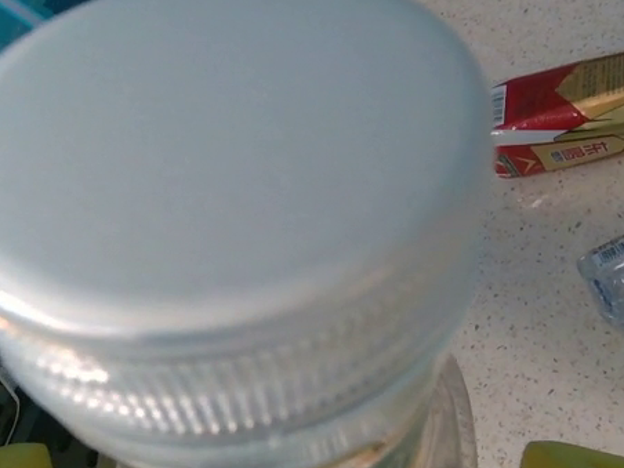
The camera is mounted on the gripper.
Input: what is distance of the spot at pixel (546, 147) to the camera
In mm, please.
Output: 402mm
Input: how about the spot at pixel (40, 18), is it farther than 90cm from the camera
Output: No
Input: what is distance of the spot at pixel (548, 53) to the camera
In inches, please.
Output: 19in
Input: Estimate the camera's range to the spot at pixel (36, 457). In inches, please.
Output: 3in
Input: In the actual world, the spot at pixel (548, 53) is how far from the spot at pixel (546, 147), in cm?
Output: 14cm
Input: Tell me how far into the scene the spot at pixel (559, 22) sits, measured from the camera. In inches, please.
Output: 20in
